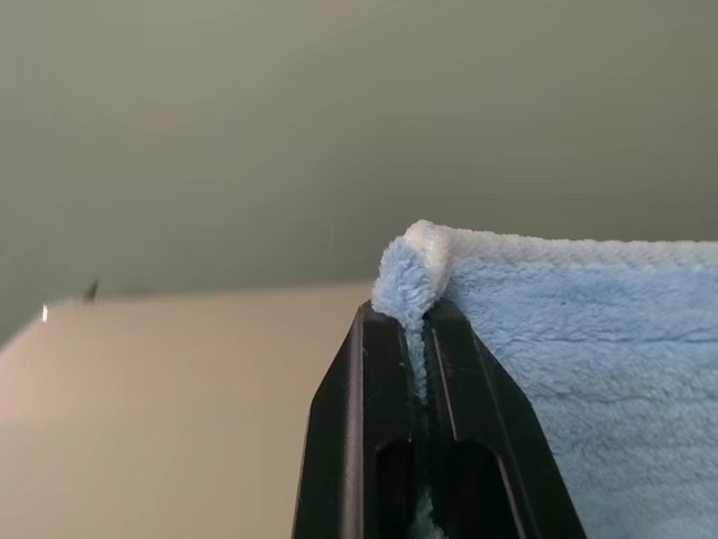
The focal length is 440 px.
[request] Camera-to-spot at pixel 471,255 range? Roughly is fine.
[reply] 0.09 metres
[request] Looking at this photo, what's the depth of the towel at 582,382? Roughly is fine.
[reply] 0.09 metres
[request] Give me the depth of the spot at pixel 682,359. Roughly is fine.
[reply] 0.10 metres
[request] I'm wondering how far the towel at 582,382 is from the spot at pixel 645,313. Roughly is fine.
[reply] 0.02 metres
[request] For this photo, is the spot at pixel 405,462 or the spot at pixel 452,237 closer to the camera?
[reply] the spot at pixel 405,462
